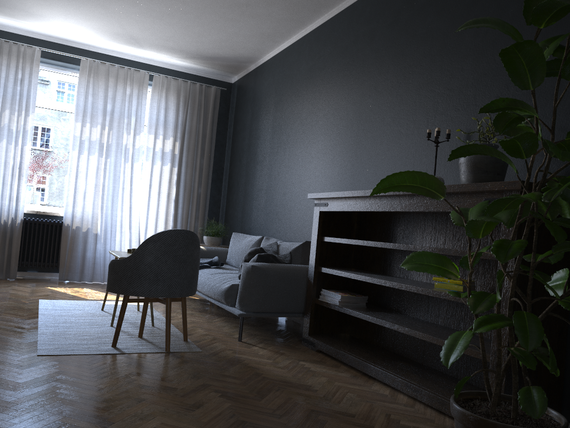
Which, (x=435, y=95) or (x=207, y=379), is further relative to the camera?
(x=435, y=95)

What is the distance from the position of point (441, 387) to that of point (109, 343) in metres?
2.12

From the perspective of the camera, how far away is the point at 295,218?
5.03m

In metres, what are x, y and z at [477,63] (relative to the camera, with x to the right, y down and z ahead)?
(1.19, -0.98, 3.04)

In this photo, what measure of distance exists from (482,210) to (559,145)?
1.52 ft

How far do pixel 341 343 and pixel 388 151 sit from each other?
4.84 ft

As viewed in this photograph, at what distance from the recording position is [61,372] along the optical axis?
8.62 feet

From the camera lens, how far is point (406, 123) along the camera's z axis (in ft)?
11.8

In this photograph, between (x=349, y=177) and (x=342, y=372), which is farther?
(x=349, y=177)

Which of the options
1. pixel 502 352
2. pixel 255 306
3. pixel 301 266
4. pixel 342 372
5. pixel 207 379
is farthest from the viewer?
pixel 301 266

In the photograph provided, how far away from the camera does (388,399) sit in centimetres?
267

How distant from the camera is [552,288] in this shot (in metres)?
1.68

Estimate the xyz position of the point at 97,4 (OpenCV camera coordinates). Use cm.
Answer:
(-192, -223, 505)

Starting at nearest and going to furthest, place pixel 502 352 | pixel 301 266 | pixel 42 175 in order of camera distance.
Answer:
pixel 502 352 → pixel 301 266 → pixel 42 175

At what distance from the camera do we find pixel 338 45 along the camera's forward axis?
4572mm

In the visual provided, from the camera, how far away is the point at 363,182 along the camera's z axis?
401cm

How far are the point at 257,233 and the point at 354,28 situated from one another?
2573 mm

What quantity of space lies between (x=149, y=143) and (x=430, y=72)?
4.17 meters

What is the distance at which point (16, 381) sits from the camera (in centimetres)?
243

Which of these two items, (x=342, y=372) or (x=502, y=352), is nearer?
(x=502, y=352)

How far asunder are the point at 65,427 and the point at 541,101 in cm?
275

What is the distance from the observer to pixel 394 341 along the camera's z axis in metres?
3.42

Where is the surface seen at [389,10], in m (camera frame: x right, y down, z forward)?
(0.83, -1.67, 3.91)
